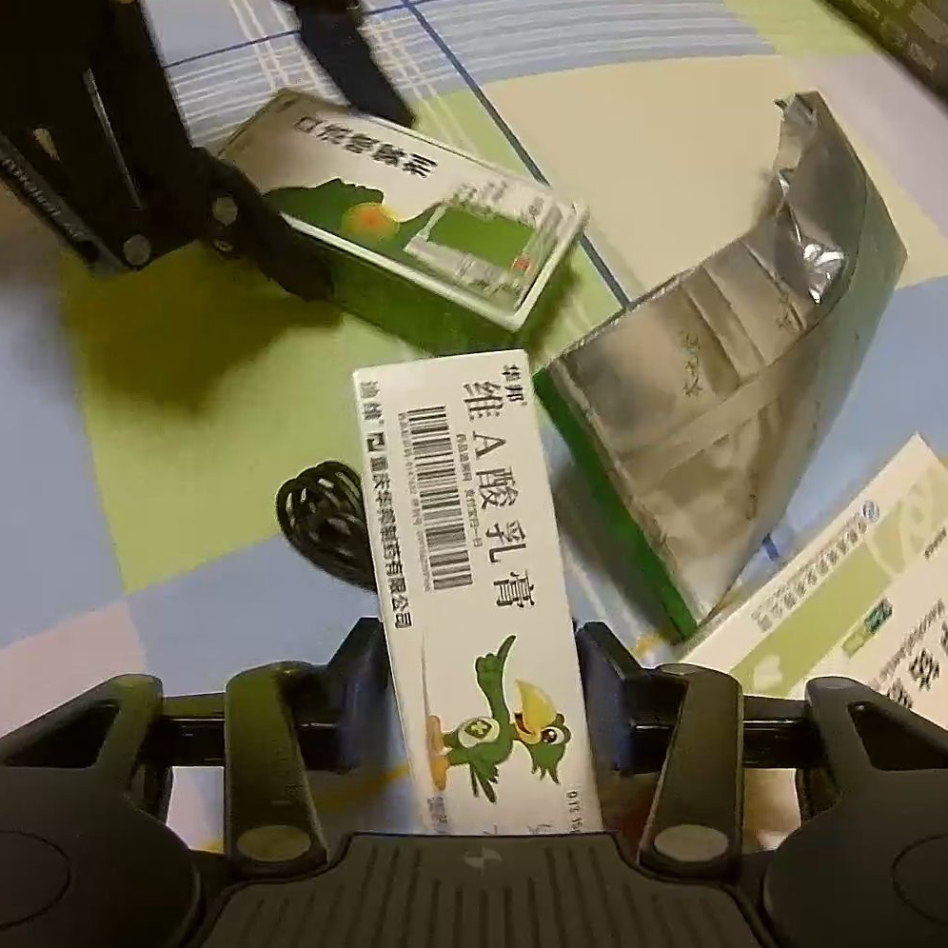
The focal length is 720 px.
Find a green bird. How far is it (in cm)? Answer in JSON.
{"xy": [488, 733], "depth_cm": 12.2}
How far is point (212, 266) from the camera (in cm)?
21.4
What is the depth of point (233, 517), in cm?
18.5
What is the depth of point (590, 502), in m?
0.200
